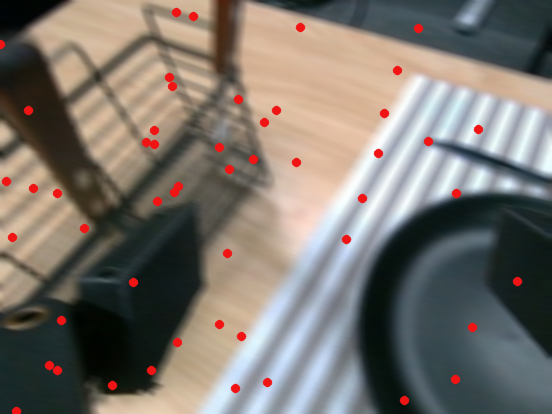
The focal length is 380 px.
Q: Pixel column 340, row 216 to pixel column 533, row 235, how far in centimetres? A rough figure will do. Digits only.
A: 23
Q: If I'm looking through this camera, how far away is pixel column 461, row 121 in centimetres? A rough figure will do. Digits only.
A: 34
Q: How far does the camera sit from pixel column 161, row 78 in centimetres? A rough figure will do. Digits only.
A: 44
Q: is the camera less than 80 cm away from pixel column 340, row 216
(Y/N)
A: Y
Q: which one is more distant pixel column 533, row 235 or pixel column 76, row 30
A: pixel column 76, row 30
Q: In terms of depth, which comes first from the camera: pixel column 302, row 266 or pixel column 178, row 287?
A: pixel column 178, row 287
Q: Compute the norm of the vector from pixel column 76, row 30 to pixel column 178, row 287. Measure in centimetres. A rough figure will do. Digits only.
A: 56
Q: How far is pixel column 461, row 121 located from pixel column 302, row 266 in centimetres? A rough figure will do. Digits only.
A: 21
